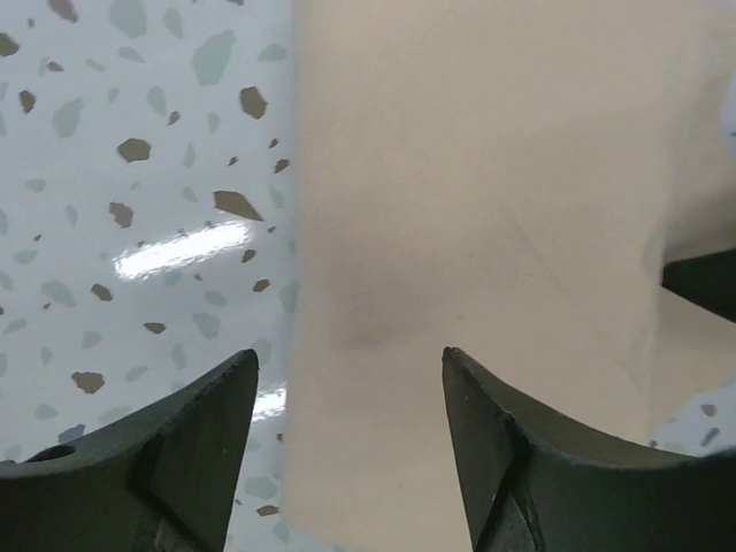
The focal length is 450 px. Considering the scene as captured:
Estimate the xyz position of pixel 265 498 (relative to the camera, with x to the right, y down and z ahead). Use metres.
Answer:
(-0.074, 0.147, 0.299)

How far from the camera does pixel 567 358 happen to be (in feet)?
0.839

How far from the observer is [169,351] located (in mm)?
281

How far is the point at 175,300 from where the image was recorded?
0.909 ft

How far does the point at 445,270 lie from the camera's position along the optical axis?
243 mm

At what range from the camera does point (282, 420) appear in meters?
0.292

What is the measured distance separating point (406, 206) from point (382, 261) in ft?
0.104

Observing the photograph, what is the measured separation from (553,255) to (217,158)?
7.99 inches

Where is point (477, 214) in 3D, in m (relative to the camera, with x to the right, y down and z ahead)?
(0.055, -0.035, 0.240)

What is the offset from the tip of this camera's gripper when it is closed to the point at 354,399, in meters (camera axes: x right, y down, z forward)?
(-0.004, 0.043, 0.106)

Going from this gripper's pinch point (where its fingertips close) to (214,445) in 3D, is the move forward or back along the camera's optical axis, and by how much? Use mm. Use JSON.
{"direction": "back", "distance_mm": 44}

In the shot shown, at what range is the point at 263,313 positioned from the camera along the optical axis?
0.281 meters

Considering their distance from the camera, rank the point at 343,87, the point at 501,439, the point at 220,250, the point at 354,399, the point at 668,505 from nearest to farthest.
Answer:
the point at 668,505 < the point at 501,439 < the point at 343,87 < the point at 354,399 < the point at 220,250

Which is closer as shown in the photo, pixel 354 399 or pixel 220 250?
pixel 354 399

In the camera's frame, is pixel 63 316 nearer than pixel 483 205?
No

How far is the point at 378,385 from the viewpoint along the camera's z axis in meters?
0.253

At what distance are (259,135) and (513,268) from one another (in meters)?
0.167

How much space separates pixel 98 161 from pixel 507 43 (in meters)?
0.241

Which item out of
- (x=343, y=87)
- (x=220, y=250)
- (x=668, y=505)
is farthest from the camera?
(x=220, y=250)

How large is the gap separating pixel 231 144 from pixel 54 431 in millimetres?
216

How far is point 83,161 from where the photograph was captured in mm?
263

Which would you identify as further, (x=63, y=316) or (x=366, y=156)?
(x=63, y=316)

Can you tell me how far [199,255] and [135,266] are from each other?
4.0cm

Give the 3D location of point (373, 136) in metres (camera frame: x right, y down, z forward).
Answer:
(-0.001, -0.074, 0.231)

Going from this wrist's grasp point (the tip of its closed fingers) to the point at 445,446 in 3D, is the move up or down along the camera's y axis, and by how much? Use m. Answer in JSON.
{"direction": "down", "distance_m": 0.071}

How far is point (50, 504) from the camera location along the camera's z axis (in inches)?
2.00

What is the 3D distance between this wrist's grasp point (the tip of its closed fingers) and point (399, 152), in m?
0.126
